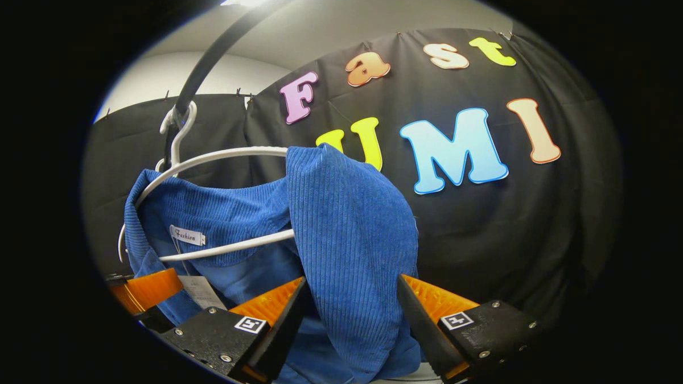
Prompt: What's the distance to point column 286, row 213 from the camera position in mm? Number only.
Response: 147

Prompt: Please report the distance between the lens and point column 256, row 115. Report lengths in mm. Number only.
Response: 1043

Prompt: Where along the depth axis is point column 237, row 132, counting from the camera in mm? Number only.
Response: 1031

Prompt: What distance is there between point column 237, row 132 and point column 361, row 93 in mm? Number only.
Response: 852

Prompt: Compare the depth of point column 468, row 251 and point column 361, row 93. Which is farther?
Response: point column 361, row 93

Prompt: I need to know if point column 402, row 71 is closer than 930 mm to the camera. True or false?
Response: True.

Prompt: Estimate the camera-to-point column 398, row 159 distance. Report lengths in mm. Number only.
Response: 660

